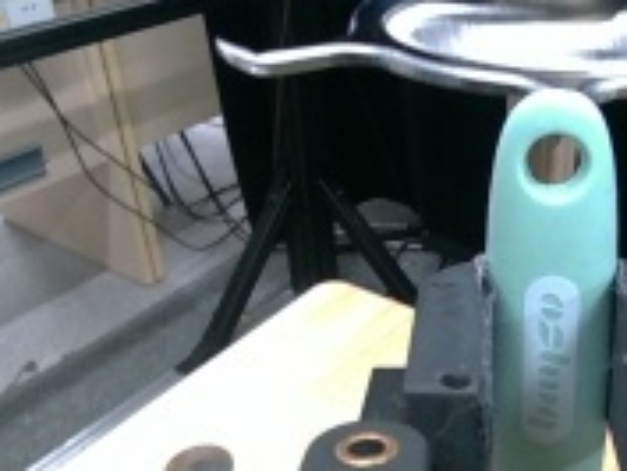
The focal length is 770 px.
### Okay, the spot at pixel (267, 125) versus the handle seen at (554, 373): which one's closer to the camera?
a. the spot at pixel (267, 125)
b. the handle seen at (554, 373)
b. the handle seen at (554, 373)

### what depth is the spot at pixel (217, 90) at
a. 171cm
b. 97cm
a. 171cm

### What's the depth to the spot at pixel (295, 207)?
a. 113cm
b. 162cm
b. 162cm

